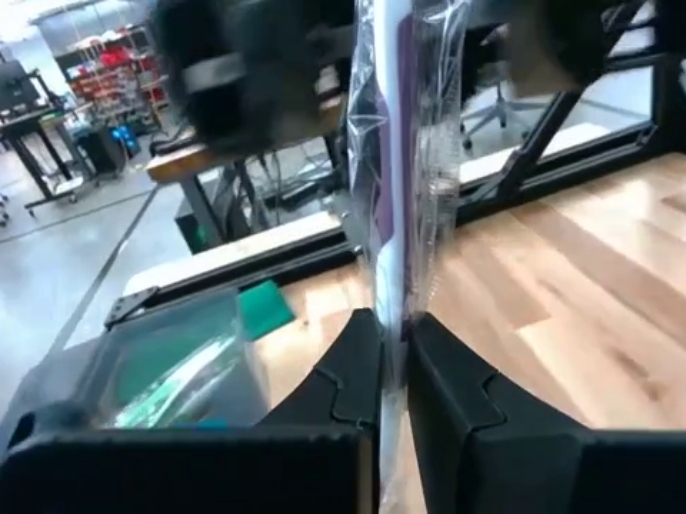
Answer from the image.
* **the surface at (366,320) observed depth (inches):** 4
* **the surface at (200,126) observed depth (inches):** 8
* **the surface at (659,247) observed depth (inches):** 17
* **the surface at (136,94) observed depth (inches):** 195
* **the surface at (558,323) observed depth (inches):** 15
* **the surface at (13,92) observed depth (inches):** 178
* **estimated depth of the surface at (459,439) (inches):** 2
